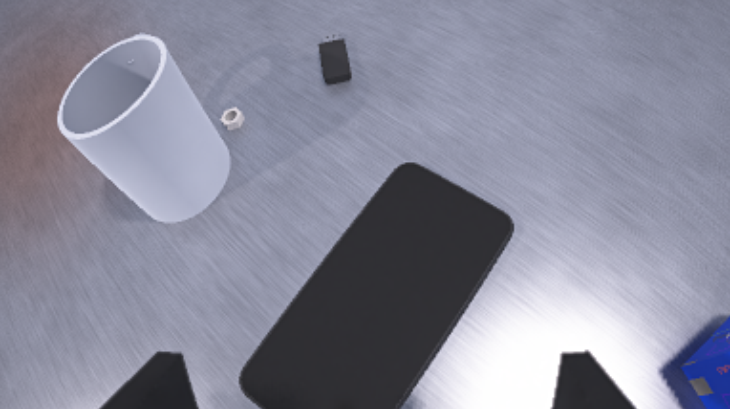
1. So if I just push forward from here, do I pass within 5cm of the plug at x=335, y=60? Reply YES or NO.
NO
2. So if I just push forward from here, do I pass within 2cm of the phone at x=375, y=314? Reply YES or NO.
NO
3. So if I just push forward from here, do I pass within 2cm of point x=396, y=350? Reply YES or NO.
NO
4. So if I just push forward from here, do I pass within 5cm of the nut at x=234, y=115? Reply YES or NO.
NO
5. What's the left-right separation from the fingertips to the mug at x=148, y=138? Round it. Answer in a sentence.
The left-right offset of the mug at x=148, y=138 with respect to the end effector is 11cm left.
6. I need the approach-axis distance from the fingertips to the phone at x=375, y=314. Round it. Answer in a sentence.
Moving straight along its axis, the tool tip reaches the level of the phone at x=375, y=314 after 11cm.
